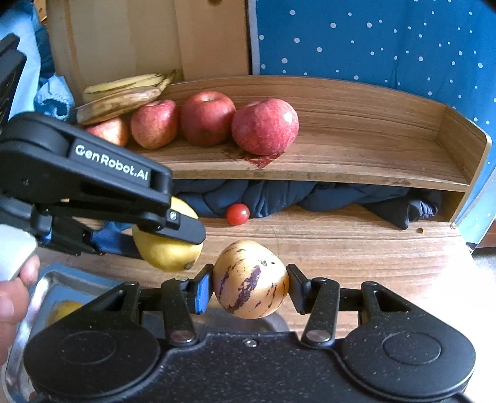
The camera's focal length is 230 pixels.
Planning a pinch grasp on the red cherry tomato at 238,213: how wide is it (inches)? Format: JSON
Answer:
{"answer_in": 1.0}
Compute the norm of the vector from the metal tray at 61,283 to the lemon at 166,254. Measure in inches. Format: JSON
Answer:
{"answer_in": 7.5}
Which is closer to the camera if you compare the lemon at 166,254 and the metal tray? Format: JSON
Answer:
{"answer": "lemon"}
